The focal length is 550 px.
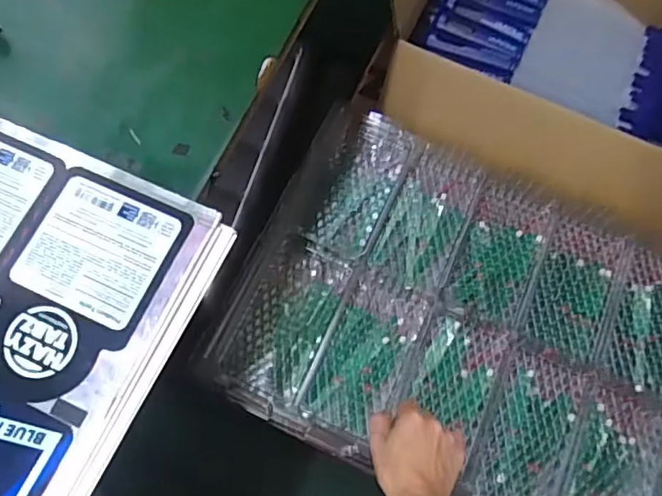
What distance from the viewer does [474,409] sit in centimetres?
63.8

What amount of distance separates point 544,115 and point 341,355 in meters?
0.467

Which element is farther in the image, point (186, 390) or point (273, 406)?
point (186, 390)

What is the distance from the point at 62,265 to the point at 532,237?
0.603 m

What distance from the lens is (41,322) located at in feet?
1.063

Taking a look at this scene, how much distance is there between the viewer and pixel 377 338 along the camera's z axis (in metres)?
0.669

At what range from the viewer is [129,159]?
15.13 inches

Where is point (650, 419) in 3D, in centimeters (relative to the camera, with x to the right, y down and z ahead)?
(39.0, 21.1, 66.4)

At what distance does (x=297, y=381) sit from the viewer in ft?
2.121

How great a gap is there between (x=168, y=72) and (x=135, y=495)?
33.84 inches

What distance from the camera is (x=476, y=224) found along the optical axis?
0.748 metres

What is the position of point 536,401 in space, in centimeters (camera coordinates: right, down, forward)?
(24.7, 18.6, 65.2)

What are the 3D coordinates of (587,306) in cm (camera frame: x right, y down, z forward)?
(33.1, 7.7, 71.4)

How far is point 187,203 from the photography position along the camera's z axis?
13.97 inches

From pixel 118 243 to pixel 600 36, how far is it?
100.1cm

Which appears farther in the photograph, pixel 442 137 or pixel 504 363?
pixel 442 137

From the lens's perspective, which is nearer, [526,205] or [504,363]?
[504,363]

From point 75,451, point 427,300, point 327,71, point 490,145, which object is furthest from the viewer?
point 327,71

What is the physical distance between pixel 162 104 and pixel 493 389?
1.600ft

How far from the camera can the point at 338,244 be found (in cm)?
71.9

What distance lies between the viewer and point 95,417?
30.4 cm

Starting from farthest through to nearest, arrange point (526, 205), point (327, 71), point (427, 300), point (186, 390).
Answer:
1. point (327, 71)
2. point (186, 390)
3. point (526, 205)
4. point (427, 300)

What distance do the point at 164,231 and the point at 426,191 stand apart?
0.493 m
